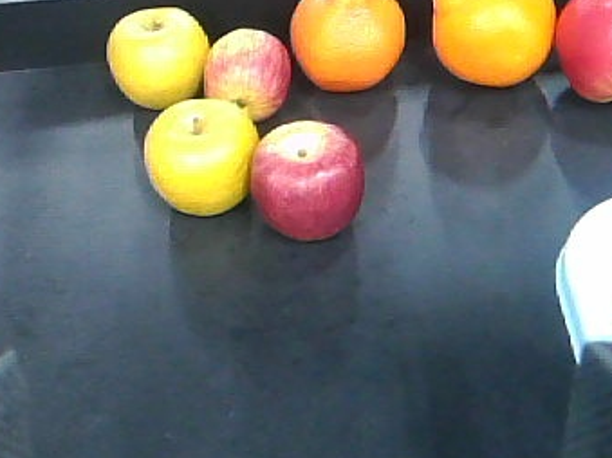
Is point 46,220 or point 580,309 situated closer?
point 580,309

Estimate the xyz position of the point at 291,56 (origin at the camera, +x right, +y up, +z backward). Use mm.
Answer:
(-13, 150, -771)

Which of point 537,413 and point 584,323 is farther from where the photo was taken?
point 537,413

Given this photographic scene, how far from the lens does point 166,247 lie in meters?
0.622

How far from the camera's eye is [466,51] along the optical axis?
2.193ft

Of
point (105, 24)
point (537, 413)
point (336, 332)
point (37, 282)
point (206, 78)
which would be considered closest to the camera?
point (537, 413)

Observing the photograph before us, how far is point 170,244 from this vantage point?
2.043 ft

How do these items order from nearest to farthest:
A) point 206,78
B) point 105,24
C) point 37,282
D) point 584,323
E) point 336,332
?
point 584,323 < point 336,332 < point 37,282 < point 206,78 < point 105,24

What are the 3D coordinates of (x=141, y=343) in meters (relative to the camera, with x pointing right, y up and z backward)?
(-0.103, -0.072, -0.567)

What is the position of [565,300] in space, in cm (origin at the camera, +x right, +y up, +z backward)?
(11.4, -3.1, -39.7)

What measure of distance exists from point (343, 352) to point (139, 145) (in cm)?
25.6

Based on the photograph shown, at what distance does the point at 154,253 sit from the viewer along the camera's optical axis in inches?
24.35

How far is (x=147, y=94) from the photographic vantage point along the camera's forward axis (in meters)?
0.691

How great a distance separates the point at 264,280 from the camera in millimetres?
594

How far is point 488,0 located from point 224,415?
0.355m

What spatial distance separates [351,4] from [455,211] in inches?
6.96

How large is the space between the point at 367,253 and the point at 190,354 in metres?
0.137

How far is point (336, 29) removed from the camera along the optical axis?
670 mm

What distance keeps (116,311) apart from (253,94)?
7.66 inches

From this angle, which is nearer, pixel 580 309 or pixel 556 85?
pixel 580 309

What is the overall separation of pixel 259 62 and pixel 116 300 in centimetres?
20.8

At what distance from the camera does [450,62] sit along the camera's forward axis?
0.688 meters

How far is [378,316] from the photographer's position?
568 mm
